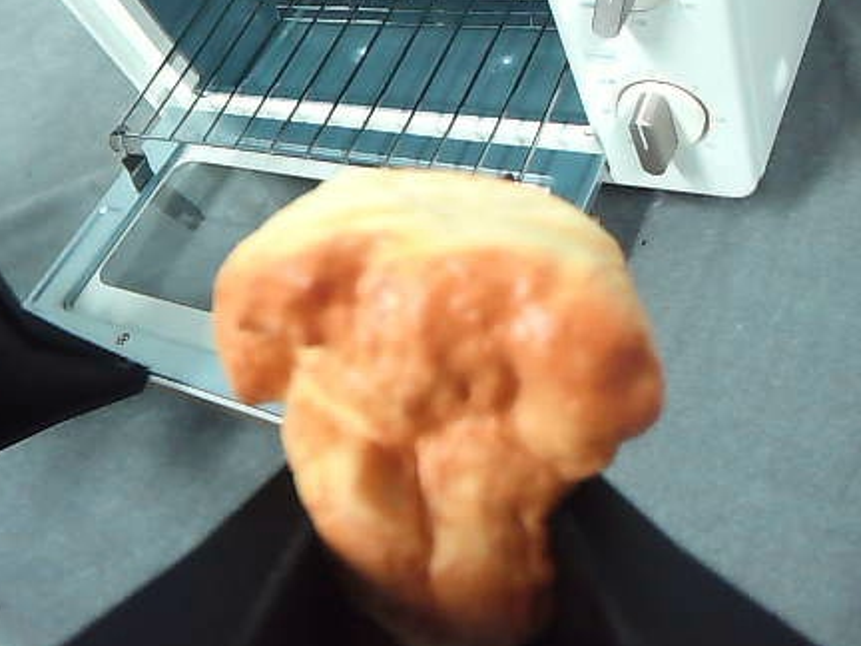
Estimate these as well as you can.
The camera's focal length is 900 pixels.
- How far is the bread from where the picture was taken (millimetres)? Digits only.
= 83
- How wide is the bread where the fingers would close on it (millimetres)? Digits only.
= 38
